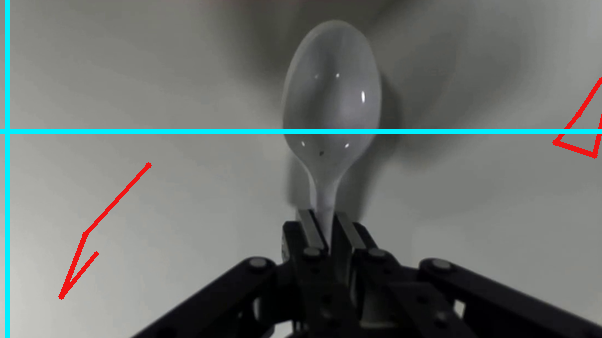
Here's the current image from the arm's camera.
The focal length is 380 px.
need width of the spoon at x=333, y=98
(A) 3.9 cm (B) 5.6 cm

(A)

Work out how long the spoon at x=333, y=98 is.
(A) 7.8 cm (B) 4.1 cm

(A)

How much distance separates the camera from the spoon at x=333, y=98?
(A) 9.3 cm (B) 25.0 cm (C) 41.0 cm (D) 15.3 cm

(D)

